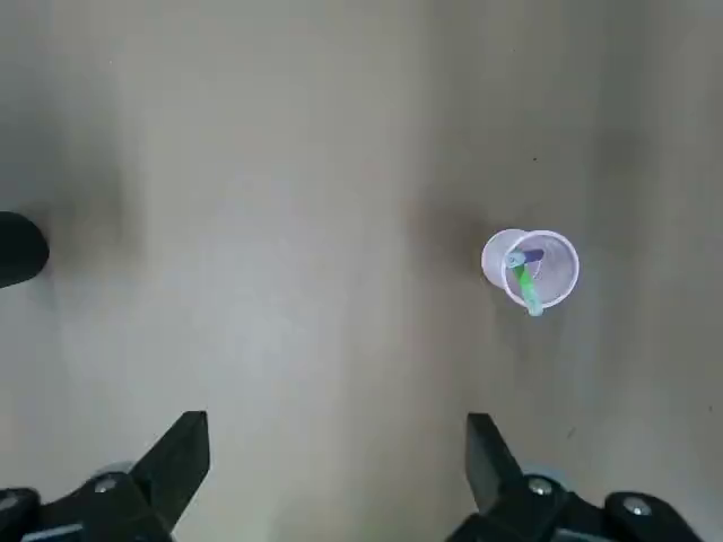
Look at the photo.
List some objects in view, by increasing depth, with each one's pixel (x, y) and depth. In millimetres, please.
green marker: [530, 297]; 503 mm
purple marker: [515, 259]; 510 mm
white plastic cup: [555, 277]; 533 mm
black cylindrical object: [24, 248]; 534 mm

